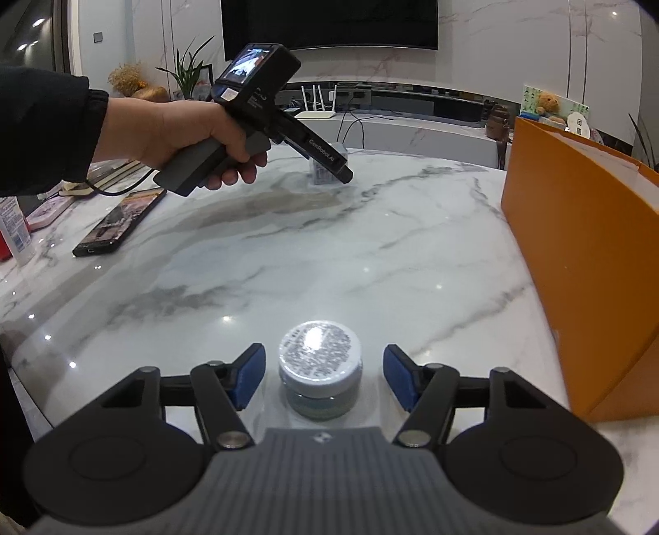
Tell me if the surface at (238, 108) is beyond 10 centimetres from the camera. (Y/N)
Y
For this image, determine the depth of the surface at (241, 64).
26.6 centimetres
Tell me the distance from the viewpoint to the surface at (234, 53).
141.8 centimetres
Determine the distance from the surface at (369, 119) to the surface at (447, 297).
135.0 centimetres
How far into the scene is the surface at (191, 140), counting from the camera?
25.7 centimetres
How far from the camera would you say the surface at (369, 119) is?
132.9 centimetres
